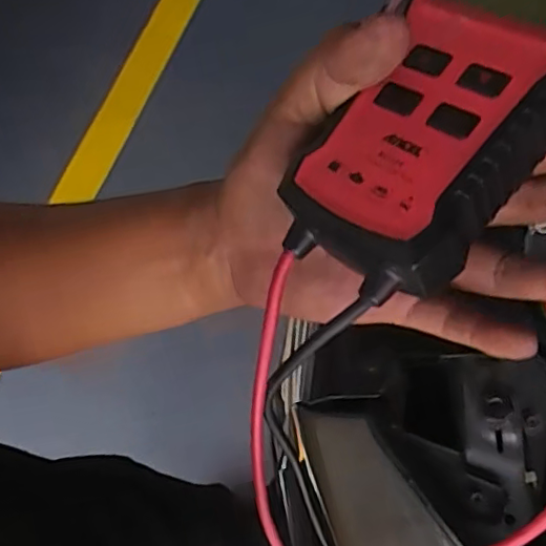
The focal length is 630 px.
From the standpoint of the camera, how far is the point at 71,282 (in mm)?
313

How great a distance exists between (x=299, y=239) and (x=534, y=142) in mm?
91

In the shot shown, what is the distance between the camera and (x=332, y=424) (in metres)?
0.448

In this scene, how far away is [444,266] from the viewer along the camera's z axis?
0.227m

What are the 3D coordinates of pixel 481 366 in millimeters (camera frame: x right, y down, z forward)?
(158, 72, 455)

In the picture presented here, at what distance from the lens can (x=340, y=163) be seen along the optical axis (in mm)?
239

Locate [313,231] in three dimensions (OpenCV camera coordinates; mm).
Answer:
(17, -14, 249)

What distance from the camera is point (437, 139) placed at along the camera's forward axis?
8.92 inches

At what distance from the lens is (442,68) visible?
0.240 metres

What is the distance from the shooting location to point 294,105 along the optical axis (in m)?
0.262

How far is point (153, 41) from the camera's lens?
6.136 ft

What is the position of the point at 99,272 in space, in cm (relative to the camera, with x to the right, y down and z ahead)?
(-8.1, 0.3, 30.8)

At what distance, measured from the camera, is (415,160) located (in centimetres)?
22.6
